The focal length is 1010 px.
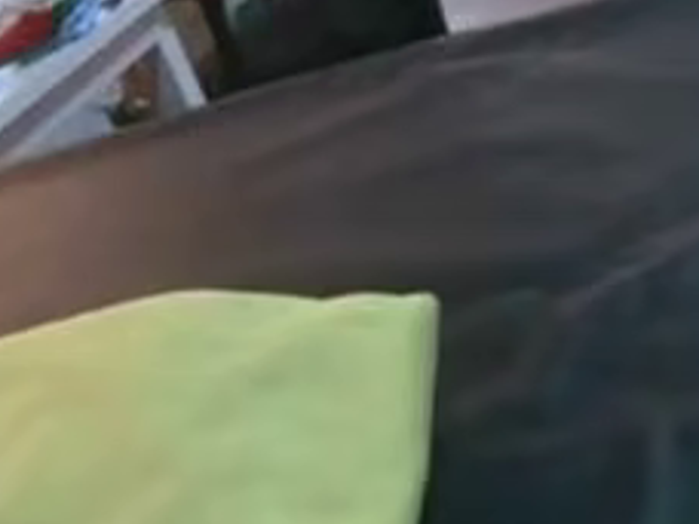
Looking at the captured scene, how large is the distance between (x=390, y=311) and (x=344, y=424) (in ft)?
0.178

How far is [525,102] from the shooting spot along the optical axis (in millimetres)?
473

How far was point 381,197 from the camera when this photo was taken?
450 millimetres

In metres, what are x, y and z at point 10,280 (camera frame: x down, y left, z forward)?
(0.010, 0.186, 0.546)

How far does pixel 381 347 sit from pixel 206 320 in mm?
72

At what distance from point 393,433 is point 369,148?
24.2 cm

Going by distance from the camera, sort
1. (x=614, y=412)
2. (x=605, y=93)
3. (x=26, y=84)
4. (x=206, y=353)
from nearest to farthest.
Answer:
(x=614, y=412), (x=206, y=353), (x=605, y=93), (x=26, y=84)

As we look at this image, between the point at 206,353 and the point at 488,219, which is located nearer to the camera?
the point at 206,353

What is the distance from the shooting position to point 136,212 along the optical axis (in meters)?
0.554

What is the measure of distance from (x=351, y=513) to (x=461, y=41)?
37.7cm

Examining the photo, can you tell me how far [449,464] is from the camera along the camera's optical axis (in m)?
0.281

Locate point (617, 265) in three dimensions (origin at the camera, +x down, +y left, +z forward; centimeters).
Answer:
(0.2, -8.7, 33.5)

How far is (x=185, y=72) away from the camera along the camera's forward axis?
132.9 centimetres

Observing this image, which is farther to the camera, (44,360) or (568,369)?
(44,360)

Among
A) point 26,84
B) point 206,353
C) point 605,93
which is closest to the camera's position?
point 206,353

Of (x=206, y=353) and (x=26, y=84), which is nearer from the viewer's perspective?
(x=206, y=353)

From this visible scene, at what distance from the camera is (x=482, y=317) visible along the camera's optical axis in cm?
33.8

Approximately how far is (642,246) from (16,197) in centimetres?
46.5

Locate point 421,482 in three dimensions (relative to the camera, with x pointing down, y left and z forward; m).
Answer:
(0.059, -0.019, 0.268)

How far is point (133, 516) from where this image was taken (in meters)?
0.282

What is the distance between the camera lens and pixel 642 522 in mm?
237

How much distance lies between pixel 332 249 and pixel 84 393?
0.421ft

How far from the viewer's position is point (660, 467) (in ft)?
0.822
